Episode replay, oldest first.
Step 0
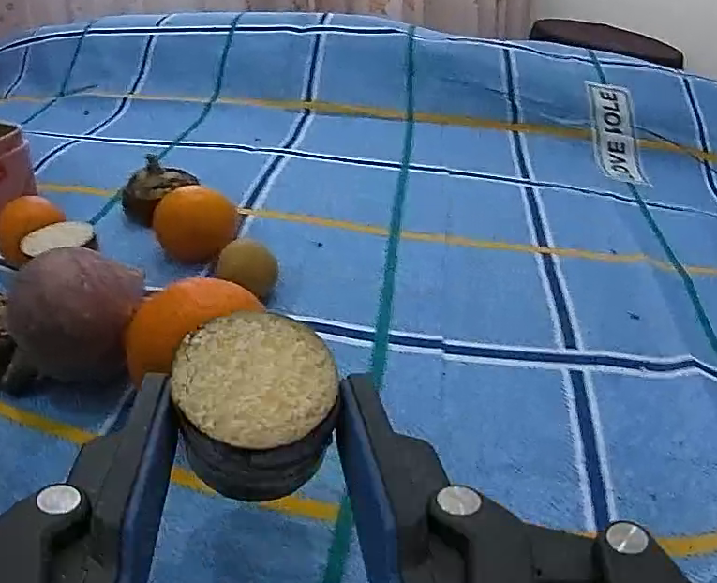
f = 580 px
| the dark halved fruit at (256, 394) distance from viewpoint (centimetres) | 10.8 |
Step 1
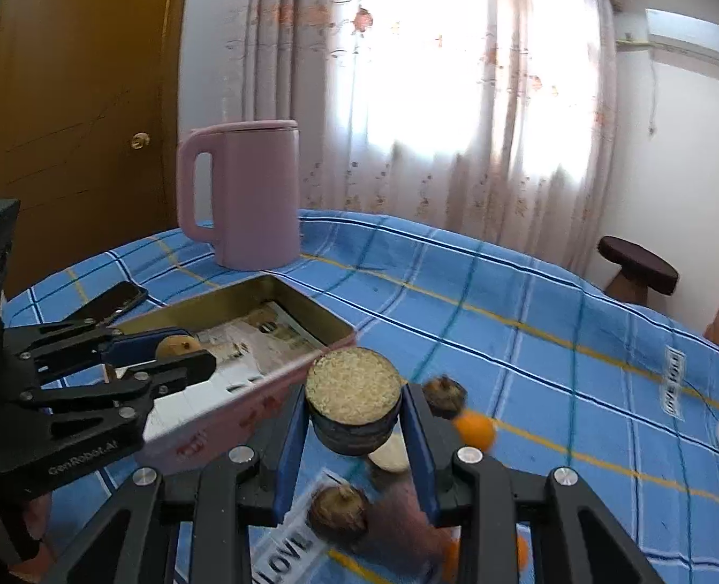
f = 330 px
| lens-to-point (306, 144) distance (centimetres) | 100.9 |
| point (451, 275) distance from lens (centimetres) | 42.3 |
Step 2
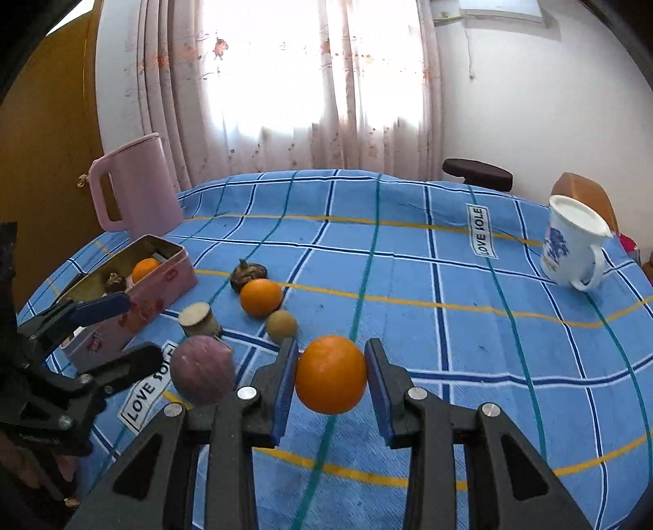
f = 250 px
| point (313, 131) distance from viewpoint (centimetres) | 123.8 |
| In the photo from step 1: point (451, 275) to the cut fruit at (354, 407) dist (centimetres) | 34.9 |
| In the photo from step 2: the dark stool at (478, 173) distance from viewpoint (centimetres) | 152.2 |
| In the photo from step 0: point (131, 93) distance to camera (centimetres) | 43.5 |
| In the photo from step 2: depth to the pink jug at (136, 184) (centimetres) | 35.6 |
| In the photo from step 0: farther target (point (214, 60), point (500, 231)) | point (214, 60) |
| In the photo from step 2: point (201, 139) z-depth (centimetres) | 86.2 |
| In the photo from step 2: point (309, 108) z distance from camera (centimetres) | 114.3 |
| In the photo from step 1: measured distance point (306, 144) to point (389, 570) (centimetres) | 110.6 |
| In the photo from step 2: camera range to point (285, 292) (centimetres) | 25.4 |
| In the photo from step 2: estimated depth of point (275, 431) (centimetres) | 6.8 |
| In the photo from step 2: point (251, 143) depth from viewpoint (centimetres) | 104.3 |
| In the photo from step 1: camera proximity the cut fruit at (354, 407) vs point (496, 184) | cut fruit at (354, 407) |
